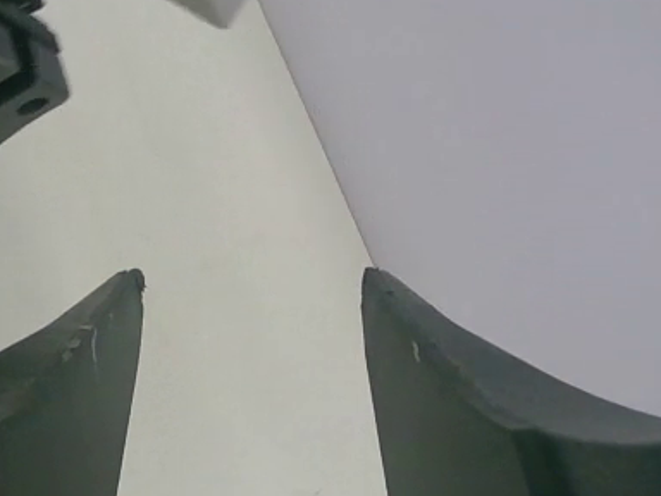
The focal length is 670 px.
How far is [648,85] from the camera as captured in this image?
617 mm

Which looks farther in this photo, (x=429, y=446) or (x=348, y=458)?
(x=348, y=458)

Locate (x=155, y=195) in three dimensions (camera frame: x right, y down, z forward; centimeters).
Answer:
(-14.9, -4.5, 55.7)

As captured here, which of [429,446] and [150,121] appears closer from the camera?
[429,446]

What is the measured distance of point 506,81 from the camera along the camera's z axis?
0.677 m

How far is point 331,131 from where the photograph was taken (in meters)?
0.793

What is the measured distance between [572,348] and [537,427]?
704 mm

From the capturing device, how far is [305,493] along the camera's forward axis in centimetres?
60.0

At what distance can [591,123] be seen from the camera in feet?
2.136

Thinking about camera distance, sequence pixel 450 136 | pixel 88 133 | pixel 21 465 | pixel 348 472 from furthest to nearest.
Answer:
pixel 450 136 > pixel 348 472 > pixel 88 133 > pixel 21 465

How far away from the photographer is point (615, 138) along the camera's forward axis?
64.4cm

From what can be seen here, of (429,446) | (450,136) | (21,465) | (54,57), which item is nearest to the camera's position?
(21,465)

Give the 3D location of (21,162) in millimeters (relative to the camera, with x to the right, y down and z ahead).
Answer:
(-222, -61, 459)

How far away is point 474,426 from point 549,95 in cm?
63.8

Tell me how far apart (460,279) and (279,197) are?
0.741ft

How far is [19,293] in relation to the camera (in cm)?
43.1

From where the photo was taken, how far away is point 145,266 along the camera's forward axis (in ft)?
1.727

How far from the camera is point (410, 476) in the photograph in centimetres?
10.8

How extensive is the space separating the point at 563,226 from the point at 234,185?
0.329 metres

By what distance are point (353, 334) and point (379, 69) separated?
290 mm

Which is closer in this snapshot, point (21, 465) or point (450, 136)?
point (21, 465)

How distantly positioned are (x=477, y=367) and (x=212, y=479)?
0.469 m

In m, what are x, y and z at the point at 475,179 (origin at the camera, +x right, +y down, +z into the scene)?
(0.151, -0.073, 0.724)
